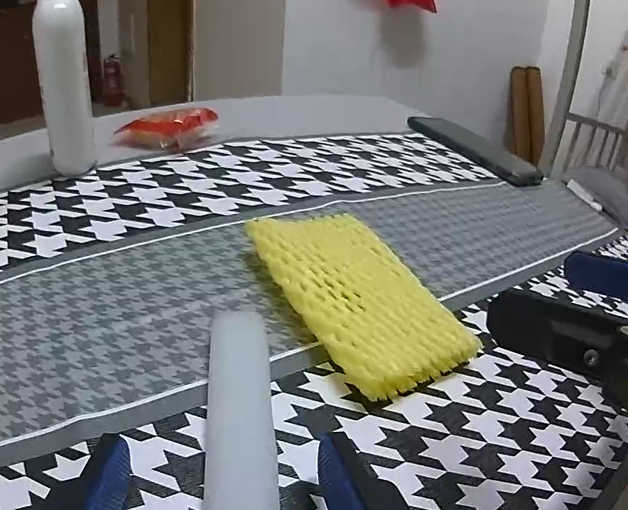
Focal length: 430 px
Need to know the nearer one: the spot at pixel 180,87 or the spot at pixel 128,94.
the spot at pixel 180,87
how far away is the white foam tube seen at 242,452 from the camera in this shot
121mm
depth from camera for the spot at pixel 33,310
169mm
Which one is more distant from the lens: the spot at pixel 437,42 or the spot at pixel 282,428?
the spot at pixel 437,42
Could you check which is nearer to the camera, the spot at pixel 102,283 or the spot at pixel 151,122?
the spot at pixel 102,283
